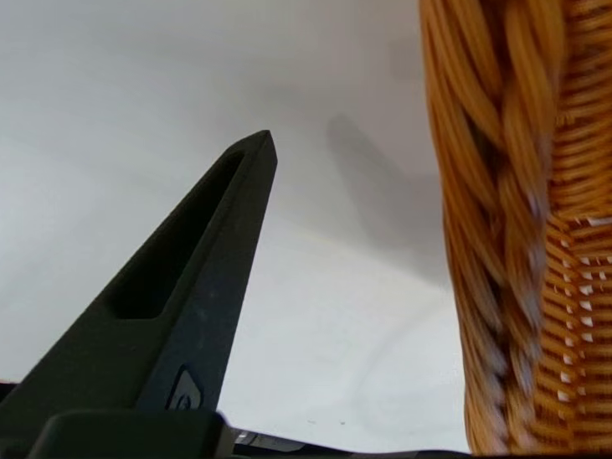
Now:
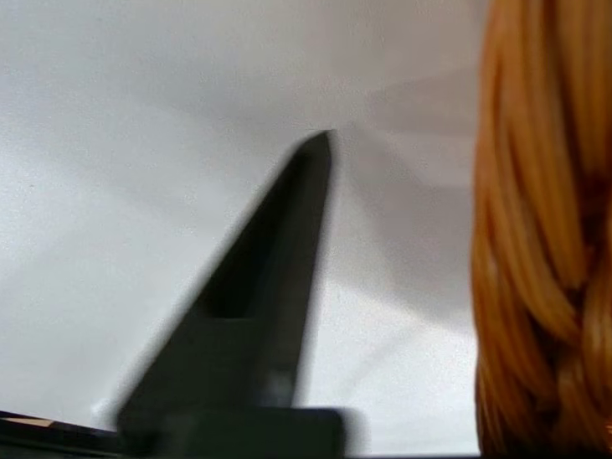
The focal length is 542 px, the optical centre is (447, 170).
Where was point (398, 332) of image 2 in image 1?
[397, 292]
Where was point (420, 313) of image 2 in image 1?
[417, 272]
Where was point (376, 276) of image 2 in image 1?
[374, 235]
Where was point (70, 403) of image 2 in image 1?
hidden
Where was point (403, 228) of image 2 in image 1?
[396, 185]
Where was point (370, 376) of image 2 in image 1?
[374, 340]
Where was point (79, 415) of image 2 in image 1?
hidden
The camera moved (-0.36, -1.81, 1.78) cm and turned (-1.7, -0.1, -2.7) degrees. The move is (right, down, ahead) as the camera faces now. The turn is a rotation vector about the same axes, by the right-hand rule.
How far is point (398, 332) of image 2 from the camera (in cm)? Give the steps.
Match in image 1: (397, 292)
Lens distortion: small
With the camera's turn undone = (397, 292) rotated by (1.7, 0.1, 2.7) degrees = (393, 273)
Parallax in y = 273 - 332 = -59 px
Pixels from centre = 273 - 170 = 103 px
Depth = (focal length × move down - pixels from centre × move ahead) / parallax = (542 × (-1.81) - 103 × 1.78) / (-59) = (-981.02 - 183.34) / (-59) = -1164.36 / (-59) = 19.7 cm
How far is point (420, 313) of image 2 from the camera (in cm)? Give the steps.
Match in image 1: (417, 272)
Lens distortion: small
With the camera's turn undone = (417, 272) rotated by (1.7, 0.1, 2.7) degrees = (414, 254)
Parallax in y = 254 - 313 = -59 px
Pixels from centre = 254 - 170 = 84 px
Depth = (focal length × move down - pixels from centre × move ahead) / parallax = (542 × (-1.81) - 84 × 1.78) / (-59) = (-981.02 - 149.52) / (-59) = -1130.54 / (-59) = 19.2 cm
